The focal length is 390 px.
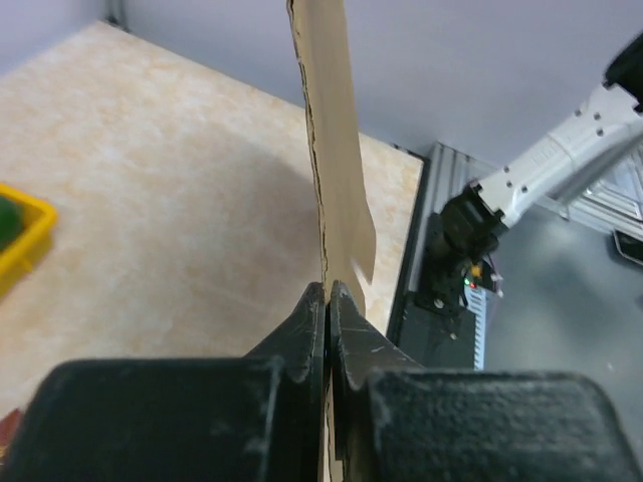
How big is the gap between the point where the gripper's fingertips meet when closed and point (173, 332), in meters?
0.38

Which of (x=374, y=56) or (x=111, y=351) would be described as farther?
(x=374, y=56)

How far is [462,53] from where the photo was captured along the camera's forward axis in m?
0.69

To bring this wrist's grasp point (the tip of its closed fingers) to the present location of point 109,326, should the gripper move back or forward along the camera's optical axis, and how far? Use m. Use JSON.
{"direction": "forward", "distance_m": 0.301}

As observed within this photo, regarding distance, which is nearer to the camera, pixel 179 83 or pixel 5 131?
pixel 5 131

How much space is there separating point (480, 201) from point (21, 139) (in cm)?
65.7

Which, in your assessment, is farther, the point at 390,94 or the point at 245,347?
the point at 390,94

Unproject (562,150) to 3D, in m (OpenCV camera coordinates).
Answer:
(0.289, -0.112, 0.477)

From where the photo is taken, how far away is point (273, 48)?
0.78m

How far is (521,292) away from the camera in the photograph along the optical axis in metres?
0.66

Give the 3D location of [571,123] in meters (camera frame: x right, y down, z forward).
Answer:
(0.301, -0.146, 0.478)

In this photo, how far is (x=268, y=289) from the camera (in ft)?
1.75

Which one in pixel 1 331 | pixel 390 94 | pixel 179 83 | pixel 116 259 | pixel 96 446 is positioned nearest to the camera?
pixel 96 446

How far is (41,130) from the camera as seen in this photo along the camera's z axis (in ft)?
1.90

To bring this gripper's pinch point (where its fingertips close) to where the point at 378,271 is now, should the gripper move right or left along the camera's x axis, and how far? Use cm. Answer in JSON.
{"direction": "right", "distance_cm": 7.8}

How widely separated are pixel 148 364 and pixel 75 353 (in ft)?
1.58

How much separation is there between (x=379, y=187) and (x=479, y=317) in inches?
11.07

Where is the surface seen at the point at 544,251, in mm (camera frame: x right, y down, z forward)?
(409, 19, 732)

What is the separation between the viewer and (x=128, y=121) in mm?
639

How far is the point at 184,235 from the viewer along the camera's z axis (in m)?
0.55

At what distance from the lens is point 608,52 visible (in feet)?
2.07

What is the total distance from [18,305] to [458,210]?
1.801 feet

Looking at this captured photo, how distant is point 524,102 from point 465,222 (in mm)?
355

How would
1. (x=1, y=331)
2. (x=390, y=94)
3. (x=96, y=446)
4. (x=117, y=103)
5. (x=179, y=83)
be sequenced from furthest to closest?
(x=390, y=94) → (x=179, y=83) → (x=117, y=103) → (x=1, y=331) → (x=96, y=446)

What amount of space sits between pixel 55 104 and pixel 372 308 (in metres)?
0.59

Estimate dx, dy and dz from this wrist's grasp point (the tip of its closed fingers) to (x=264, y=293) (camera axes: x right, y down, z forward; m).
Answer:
(-0.084, 0.051, 0.380)

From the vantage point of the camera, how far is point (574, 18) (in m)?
0.61
